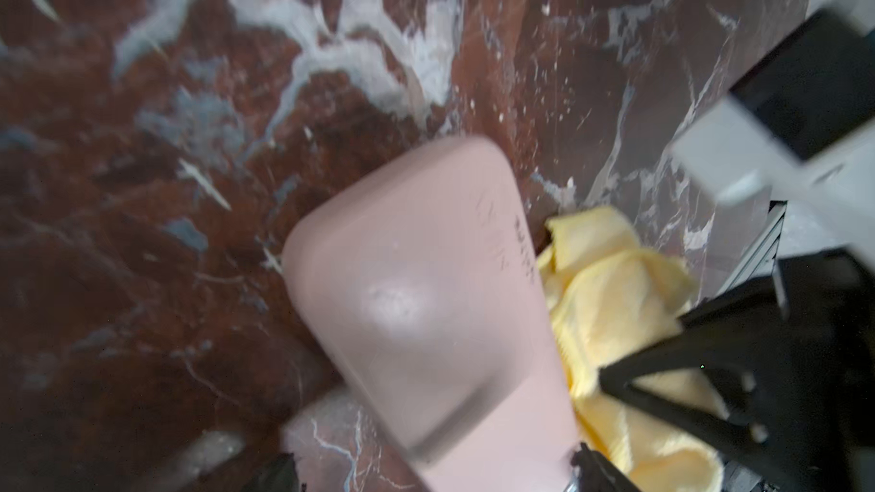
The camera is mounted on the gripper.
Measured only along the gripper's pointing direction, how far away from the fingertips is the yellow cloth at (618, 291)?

The yellow cloth at (618, 291) is 7.4 centimeters ahead.

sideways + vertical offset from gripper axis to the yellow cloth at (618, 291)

The move is 8.6 centimeters to the right and 1.7 centimeters up.

